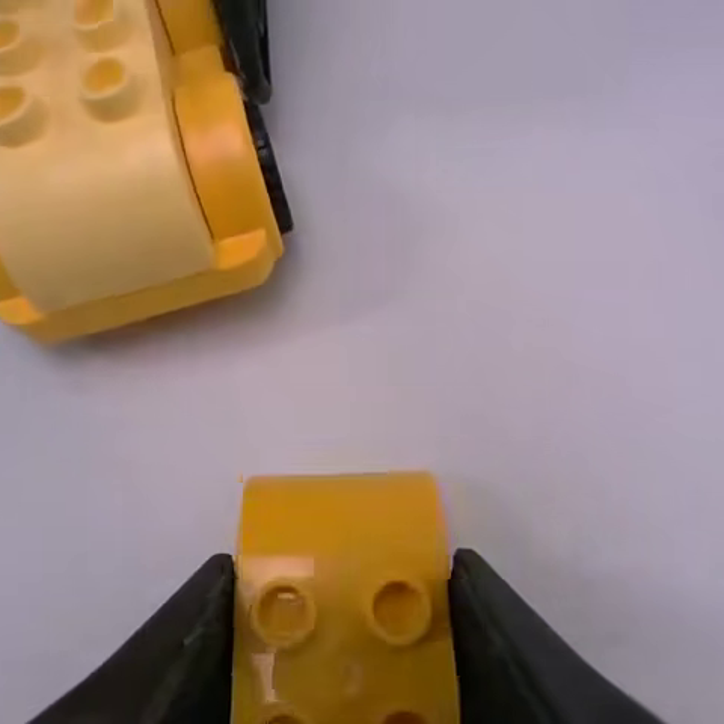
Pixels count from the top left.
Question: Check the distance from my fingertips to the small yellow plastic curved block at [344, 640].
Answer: ~0.6 inches.

